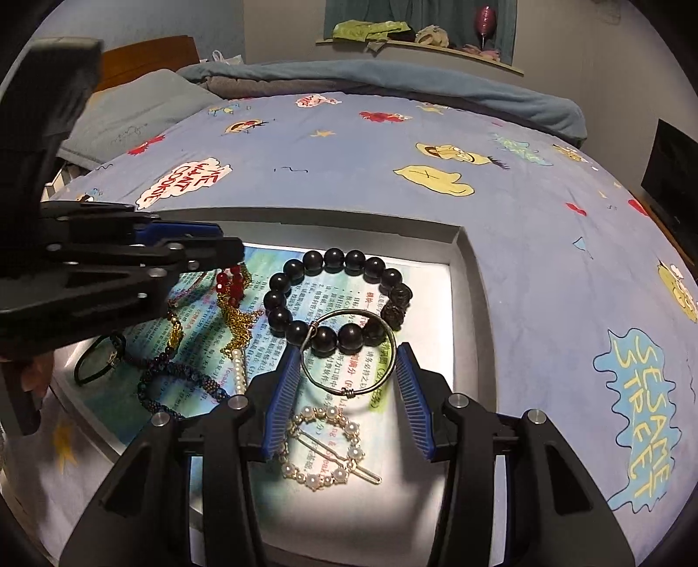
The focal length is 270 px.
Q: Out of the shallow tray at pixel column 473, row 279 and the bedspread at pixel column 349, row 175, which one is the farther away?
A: the bedspread
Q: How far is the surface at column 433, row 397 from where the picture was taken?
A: about 80 mm
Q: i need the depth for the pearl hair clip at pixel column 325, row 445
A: about 106 mm
